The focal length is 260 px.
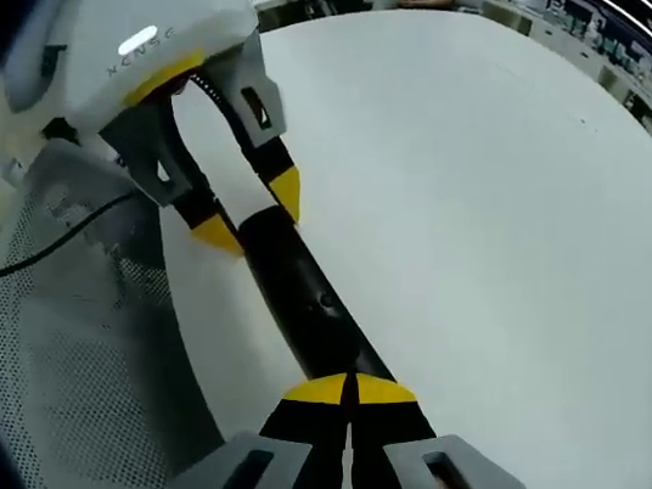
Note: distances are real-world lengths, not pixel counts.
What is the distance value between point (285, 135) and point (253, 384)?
0.227 metres

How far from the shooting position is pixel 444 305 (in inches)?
5.84

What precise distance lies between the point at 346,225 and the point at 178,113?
36.2cm

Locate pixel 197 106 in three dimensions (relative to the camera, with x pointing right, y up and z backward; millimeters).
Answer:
(-207, 218, -328)

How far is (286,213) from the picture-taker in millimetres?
184

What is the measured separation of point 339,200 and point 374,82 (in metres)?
0.203

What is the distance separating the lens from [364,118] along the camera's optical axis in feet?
0.800

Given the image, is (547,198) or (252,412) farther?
(547,198)

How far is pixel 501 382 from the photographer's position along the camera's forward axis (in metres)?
0.117

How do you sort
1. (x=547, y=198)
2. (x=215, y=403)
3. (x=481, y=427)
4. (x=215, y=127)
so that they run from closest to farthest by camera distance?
1. (x=481, y=427)
2. (x=215, y=403)
3. (x=547, y=198)
4. (x=215, y=127)

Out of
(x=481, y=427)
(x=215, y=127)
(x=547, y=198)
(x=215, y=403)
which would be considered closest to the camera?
(x=481, y=427)

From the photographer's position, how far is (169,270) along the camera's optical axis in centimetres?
19.3

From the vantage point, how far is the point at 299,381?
0.463 ft

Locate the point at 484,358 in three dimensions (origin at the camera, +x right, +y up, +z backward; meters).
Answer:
(0.099, -0.072, -0.127)

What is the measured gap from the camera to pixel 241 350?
0.155 meters

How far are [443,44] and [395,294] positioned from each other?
20.11 inches

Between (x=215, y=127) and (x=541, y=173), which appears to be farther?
(x=215, y=127)

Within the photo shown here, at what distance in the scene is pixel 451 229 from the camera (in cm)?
17.2

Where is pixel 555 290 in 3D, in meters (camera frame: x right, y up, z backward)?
(0.173, -0.034, -0.135)

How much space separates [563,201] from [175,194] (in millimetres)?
319

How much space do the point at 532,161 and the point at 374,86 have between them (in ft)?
0.679

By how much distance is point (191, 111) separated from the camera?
32.5cm

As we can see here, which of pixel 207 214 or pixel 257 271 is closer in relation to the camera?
pixel 207 214
